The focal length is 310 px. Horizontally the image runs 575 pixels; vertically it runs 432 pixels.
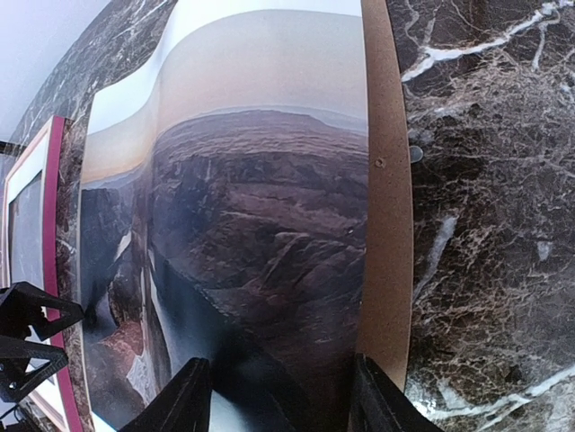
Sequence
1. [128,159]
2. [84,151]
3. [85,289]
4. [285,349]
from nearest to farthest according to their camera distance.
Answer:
[285,349] → [128,159] → [85,289] → [84,151]

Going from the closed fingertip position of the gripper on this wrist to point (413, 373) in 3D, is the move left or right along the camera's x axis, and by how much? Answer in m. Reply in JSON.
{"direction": "right", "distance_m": 0.060}

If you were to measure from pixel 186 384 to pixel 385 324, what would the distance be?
88mm

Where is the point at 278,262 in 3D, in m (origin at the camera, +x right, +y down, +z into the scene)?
(0.000, 0.015, 0.098)

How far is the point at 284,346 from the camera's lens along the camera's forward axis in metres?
0.092

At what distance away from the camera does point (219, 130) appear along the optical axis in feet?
0.370

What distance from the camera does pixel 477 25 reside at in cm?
11.2

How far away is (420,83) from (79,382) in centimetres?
42.3

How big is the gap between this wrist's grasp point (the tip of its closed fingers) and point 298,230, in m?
0.048

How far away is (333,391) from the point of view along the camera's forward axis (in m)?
0.088

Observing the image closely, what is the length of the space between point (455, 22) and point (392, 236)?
0.380 ft

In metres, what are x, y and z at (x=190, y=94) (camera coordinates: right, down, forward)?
(-0.039, -0.053, 0.124)

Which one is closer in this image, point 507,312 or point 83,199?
point 507,312

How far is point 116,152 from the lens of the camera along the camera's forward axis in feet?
0.782

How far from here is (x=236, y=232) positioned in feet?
0.337

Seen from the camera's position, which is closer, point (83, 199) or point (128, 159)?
point (128, 159)

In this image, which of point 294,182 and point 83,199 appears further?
point 83,199

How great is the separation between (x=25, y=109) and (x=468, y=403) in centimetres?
90.9

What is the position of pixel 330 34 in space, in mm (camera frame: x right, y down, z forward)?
(21, -76, 112)

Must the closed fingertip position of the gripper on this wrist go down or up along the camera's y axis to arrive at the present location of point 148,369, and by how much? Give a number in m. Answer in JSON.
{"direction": "down", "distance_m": 0.063}

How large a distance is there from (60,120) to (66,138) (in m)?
0.036

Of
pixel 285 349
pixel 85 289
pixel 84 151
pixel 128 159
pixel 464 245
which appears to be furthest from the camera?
pixel 84 151

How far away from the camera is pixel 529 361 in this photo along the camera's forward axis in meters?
0.091

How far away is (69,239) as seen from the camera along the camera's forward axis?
0.290 metres

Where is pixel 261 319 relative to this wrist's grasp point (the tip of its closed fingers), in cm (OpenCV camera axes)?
(-0.6, -1.9, 0.2)

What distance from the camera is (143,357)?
0.202m

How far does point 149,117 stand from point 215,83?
128 mm
